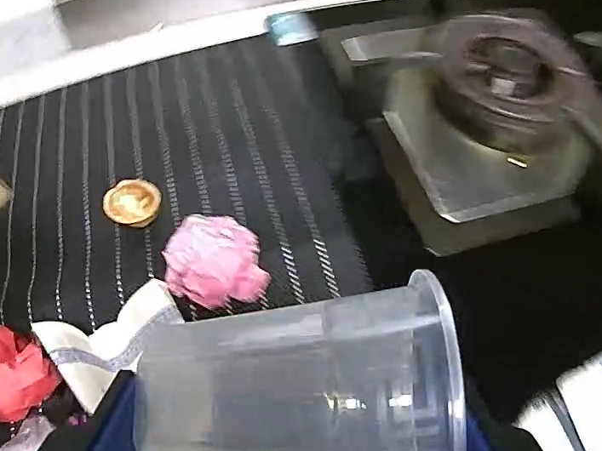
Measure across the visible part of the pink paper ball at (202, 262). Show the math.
Real span ≈ 4.9 cm
Edge pixels: (166, 265), (258, 258)
Span in the image = √((258 - 166)² + (265 - 258)²) = 92 px
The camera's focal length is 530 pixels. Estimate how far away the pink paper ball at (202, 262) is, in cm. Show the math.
Depth = focal length × real span / span in the image = 530 × 4.9 / 92 = 28.2 cm
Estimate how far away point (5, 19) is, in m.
0.39
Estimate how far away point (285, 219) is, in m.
0.32
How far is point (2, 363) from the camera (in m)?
0.23
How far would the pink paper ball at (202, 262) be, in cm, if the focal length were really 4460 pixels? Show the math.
Depth = focal length × real span / span in the image = 4460 × 4.9 / 92 = 237.5 cm
